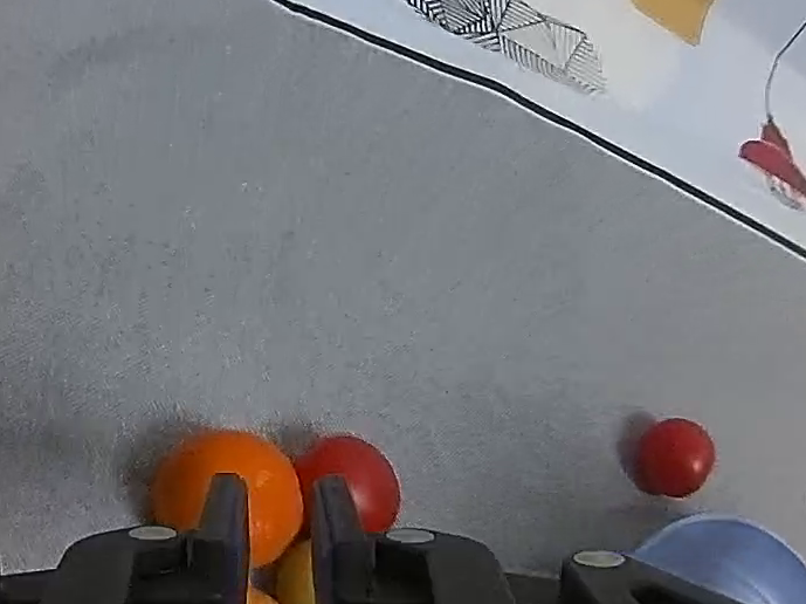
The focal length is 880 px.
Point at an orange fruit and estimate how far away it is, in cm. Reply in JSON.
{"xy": [279, 513], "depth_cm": 22.1}
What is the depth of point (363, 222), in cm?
31.4
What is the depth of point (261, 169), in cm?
30.3
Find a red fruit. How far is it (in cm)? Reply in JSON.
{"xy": [381, 481], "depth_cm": 24.6}
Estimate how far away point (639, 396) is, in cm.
34.5
